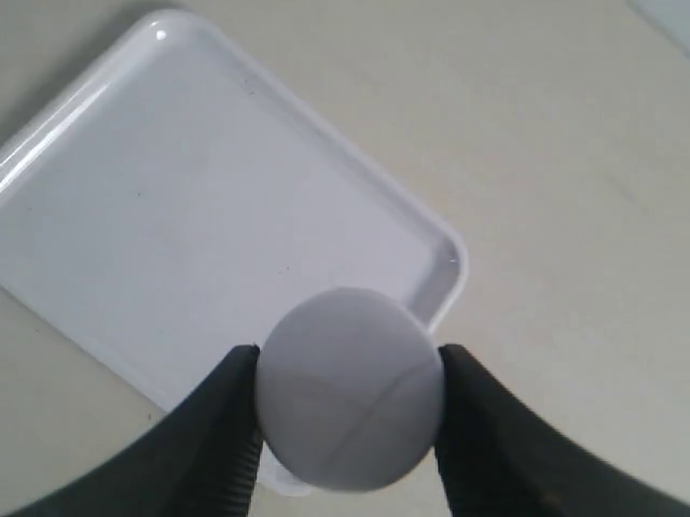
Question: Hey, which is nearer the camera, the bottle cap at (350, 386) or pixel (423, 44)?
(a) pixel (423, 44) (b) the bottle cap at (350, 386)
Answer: b

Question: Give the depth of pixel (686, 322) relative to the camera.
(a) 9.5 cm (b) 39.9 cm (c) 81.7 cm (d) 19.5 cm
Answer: b

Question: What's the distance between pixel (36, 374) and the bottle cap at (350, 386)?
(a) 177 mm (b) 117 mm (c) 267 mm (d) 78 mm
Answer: c

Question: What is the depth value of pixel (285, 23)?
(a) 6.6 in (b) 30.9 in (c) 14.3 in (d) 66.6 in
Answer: c

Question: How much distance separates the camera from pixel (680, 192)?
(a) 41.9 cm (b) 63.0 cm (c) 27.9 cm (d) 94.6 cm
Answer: a

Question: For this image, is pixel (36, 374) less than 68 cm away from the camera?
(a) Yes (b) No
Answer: a

